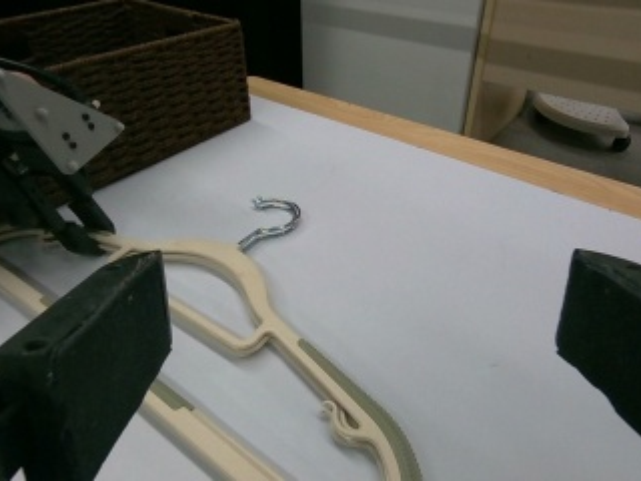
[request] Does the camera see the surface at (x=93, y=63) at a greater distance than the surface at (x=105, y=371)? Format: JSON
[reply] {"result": true}
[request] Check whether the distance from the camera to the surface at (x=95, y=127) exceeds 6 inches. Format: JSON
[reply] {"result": true}
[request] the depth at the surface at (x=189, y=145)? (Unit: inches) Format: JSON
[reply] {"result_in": 20.1}
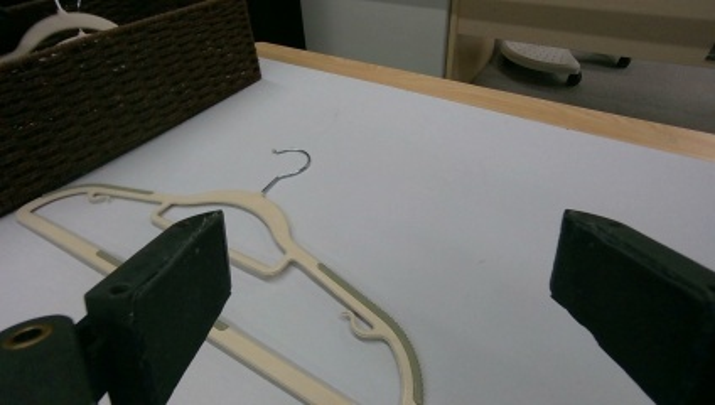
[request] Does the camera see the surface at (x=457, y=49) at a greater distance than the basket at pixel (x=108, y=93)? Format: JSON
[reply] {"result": true}
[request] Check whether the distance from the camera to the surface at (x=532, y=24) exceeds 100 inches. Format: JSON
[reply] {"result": false}
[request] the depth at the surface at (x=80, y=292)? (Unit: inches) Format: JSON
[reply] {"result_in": 11.1}
